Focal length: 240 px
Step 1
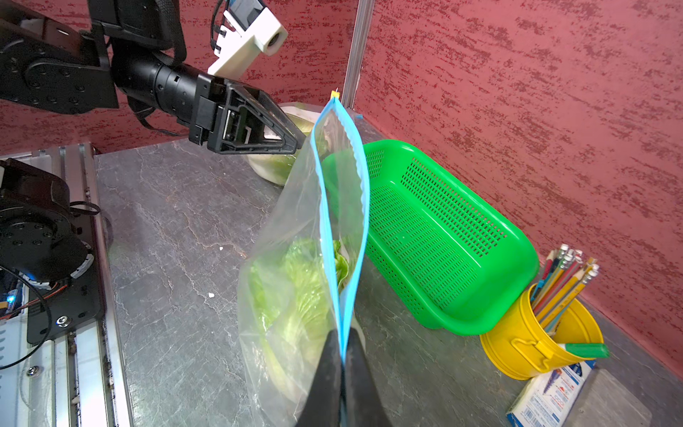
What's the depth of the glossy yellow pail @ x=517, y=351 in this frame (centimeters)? 33.5 centimetres
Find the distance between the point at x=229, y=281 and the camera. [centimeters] 38.8 centimetres
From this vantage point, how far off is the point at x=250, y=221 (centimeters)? 47.1 centimetres
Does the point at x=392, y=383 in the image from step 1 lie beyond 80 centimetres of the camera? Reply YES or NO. NO
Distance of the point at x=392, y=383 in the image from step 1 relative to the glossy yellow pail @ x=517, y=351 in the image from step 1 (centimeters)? 18.0 centimetres
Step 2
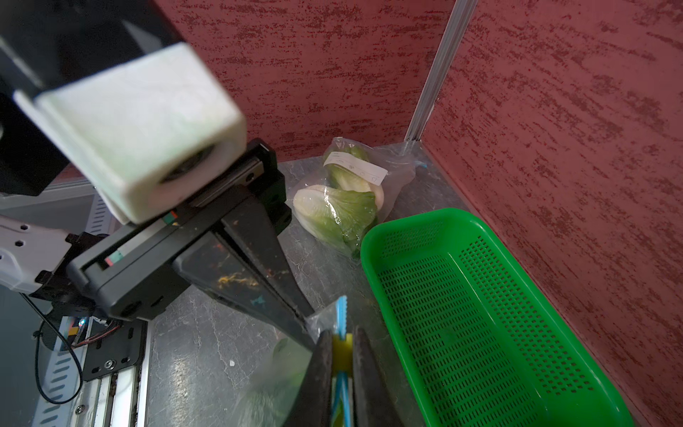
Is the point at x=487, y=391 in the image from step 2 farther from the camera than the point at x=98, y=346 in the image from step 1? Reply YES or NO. YES
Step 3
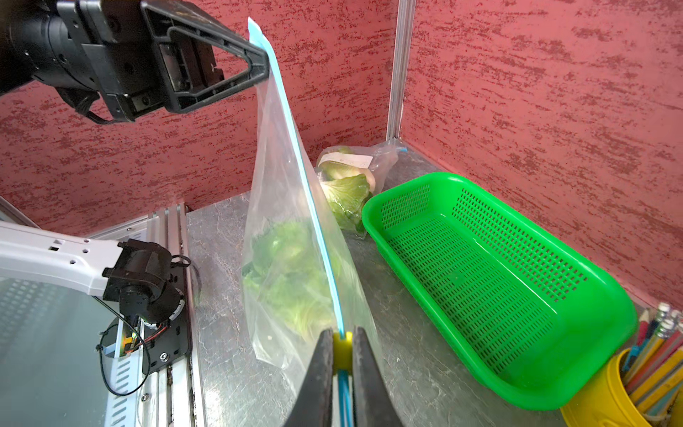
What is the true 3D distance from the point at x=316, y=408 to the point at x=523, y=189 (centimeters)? 68.0 centimetres
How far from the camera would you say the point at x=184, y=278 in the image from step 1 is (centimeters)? 37.9 centimetres
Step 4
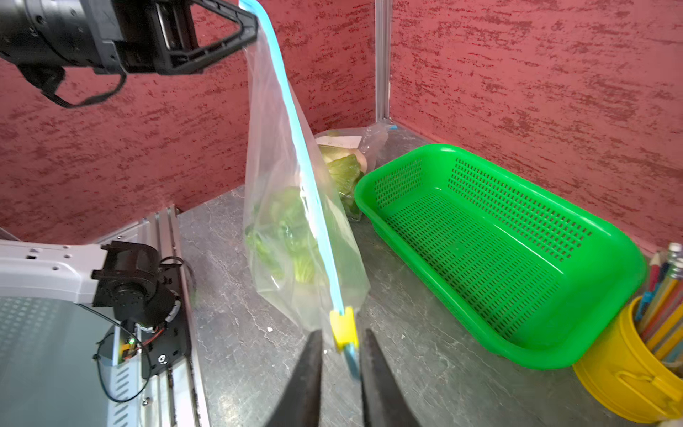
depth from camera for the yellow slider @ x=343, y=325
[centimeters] 9.4 centimetres
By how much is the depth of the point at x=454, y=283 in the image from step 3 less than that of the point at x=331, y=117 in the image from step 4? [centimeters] 32.7 centimetres
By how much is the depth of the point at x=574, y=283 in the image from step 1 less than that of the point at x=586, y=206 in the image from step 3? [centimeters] 18.0 centimetres
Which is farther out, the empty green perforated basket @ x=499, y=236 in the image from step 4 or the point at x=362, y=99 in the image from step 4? The point at x=362, y=99 in the image from step 4
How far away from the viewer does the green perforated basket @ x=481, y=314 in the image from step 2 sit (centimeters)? 45.6 centimetres
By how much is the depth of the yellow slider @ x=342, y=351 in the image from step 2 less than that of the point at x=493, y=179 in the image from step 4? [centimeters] 37.5 centimetres
